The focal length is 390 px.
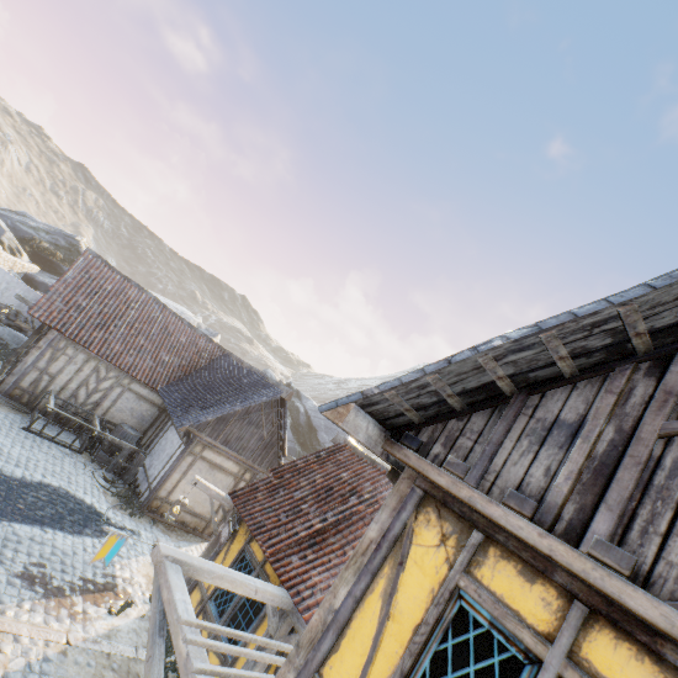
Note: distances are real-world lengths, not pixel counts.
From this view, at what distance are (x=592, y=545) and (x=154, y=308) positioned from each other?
18.8 m

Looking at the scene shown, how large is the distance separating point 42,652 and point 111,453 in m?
9.30

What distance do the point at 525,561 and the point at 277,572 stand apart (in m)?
6.19

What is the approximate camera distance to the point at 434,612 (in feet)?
10.2

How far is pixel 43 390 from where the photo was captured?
14.4m

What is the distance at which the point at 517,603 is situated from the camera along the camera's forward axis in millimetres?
2833

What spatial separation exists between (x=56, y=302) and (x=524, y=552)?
16916mm

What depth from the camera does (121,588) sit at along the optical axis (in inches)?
364

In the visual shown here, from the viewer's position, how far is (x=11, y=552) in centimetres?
802

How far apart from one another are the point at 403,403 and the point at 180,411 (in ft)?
40.1

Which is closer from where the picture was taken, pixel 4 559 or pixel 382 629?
pixel 382 629

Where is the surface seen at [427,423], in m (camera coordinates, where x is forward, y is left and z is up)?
(3.88, -0.85, -0.83)

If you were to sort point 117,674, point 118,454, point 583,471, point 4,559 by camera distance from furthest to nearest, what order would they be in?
point 118,454 > point 4,559 > point 117,674 > point 583,471

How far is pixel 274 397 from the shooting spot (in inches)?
569

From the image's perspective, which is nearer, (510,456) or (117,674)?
(510,456)

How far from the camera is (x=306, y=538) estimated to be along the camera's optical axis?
8533mm

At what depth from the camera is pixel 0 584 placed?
23.6 ft

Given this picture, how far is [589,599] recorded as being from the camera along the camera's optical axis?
257 centimetres

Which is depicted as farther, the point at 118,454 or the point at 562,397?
the point at 118,454

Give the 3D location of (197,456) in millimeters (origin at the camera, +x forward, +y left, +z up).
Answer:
(13730, 4953, -4129)

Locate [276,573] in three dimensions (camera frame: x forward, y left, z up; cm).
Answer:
(773, 123, -459)

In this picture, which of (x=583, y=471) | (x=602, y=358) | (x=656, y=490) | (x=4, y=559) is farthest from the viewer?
(x=4, y=559)

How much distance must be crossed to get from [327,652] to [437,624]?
1.07m
